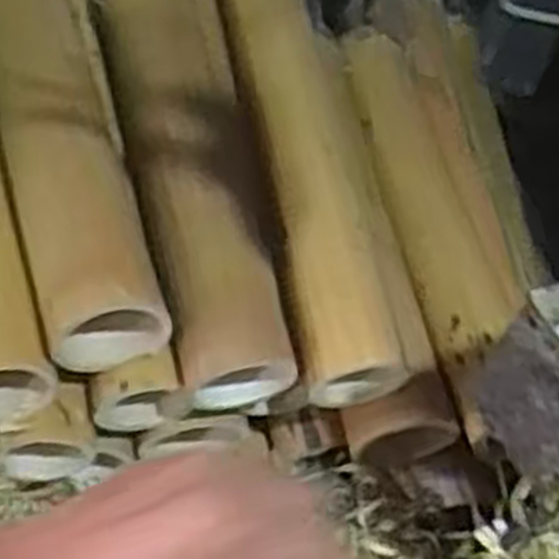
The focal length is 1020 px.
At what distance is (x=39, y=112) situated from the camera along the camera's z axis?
2.148ft

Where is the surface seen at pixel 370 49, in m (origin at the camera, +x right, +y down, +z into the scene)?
(0.078, -0.199, 0.880)

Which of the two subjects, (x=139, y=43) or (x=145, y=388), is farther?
(x=139, y=43)

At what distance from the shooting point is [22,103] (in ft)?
2.160

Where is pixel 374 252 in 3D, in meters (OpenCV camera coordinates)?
(0.063, -0.019, 0.691)

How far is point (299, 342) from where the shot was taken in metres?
0.653

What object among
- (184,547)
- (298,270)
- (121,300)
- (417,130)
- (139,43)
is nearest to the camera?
(184,547)

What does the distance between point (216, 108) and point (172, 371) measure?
0.184 m

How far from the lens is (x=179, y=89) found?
2.319 feet

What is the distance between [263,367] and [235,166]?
0.440 feet

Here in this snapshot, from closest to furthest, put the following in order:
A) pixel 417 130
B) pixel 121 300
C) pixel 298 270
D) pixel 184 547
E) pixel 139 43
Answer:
pixel 184 547, pixel 121 300, pixel 298 270, pixel 139 43, pixel 417 130

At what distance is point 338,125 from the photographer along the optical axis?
0.716m

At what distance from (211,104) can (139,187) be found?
76mm

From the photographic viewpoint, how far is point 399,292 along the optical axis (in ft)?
2.267

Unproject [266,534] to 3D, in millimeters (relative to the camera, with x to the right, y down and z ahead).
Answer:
(-5, 86, 354)

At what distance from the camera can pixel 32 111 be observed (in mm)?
652

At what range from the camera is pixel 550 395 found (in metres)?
0.492

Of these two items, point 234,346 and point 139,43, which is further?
point 139,43

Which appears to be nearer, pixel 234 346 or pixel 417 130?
pixel 234 346

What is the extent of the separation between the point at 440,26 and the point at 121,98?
327 mm

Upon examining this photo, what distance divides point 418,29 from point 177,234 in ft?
1.273

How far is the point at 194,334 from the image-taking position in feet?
2.101
